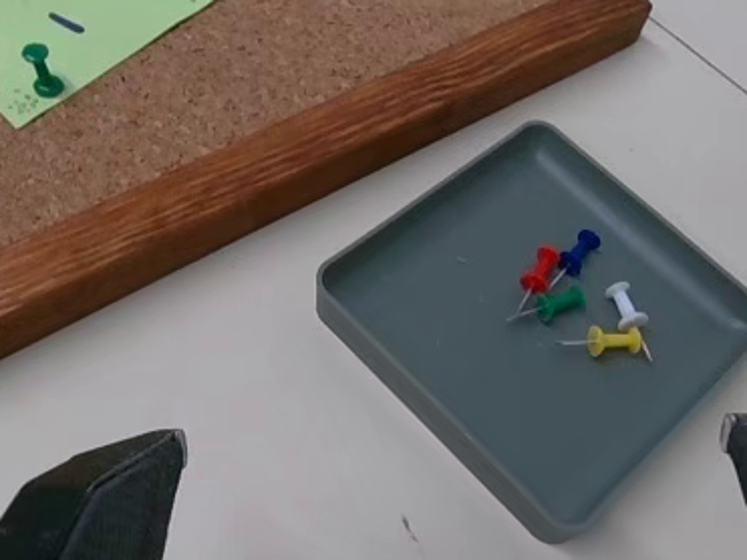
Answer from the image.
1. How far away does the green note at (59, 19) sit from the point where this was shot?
approximately 22.7 centimeters
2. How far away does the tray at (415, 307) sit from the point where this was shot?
approximately 21.4 centimeters
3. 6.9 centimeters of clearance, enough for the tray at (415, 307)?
no
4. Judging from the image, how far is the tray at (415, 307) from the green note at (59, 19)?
approximately 13.4 centimeters
